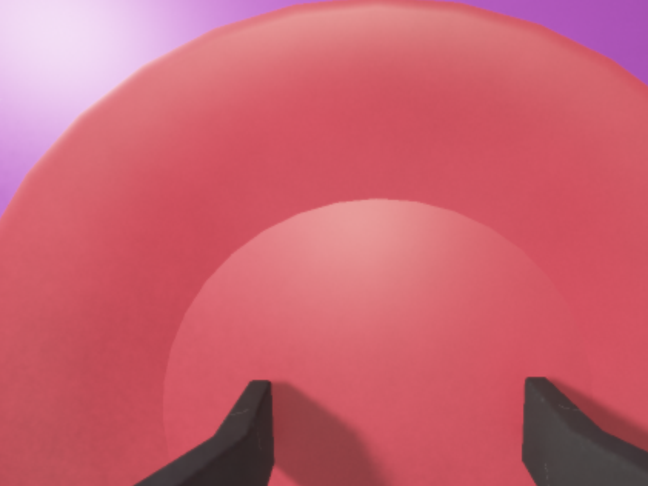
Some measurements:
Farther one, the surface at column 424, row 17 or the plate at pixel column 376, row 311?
the plate at pixel column 376, row 311
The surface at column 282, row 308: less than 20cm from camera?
yes
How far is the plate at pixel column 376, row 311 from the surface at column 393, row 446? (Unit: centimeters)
3.8cm
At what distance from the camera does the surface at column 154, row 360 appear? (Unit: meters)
0.151m
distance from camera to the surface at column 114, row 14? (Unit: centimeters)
14.7cm
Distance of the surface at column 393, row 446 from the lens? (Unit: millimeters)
152mm
